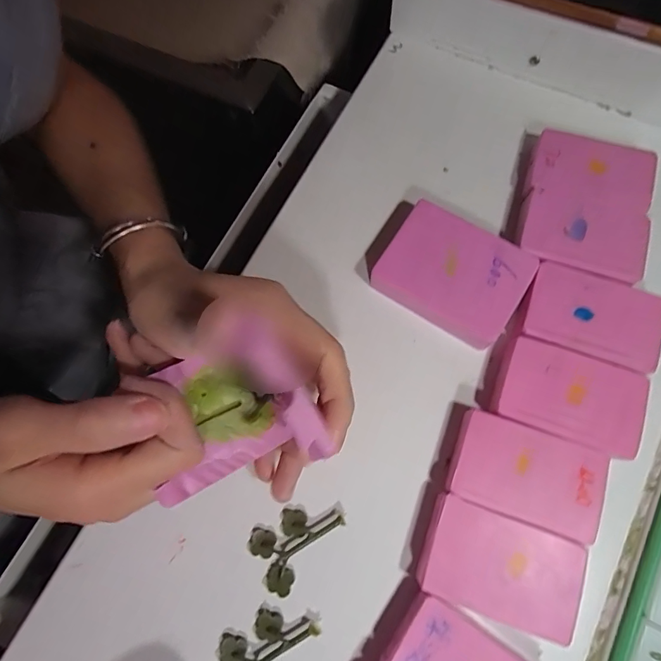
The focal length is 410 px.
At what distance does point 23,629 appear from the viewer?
21.3 cm

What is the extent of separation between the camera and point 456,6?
26.5cm

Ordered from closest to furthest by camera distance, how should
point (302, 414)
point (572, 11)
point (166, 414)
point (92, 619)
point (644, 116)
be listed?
1. point (302, 414)
2. point (166, 414)
3. point (92, 619)
4. point (572, 11)
5. point (644, 116)

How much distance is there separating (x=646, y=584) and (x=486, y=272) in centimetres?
17.3

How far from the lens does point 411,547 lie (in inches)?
8.45

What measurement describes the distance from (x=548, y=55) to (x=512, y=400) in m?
0.224

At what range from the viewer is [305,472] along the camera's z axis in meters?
0.227

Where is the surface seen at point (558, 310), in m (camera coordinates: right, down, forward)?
(0.124, -0.011, 0.225)

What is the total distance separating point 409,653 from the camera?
0.615ft

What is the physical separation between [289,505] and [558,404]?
0.491 feet

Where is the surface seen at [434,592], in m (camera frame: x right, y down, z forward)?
(0.049, 0.123, 0.194)

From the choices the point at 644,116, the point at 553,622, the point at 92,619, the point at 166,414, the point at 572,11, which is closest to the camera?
the point at 166,414

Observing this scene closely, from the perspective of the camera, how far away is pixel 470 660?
186mm

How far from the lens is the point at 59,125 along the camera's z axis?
0.851ft

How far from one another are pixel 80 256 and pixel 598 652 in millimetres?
438

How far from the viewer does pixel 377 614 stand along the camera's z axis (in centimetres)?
20.9

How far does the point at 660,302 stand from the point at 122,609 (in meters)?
0.329

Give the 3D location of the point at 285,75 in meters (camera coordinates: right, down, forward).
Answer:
(-0.043, -0.246, 0.400)

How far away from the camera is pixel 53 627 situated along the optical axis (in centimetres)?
21.3

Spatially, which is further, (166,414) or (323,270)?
(323,270)

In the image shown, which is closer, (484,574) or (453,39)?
(484,574)

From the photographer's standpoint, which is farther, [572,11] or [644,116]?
[644,116]

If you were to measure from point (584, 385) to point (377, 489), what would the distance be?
0.121 metres
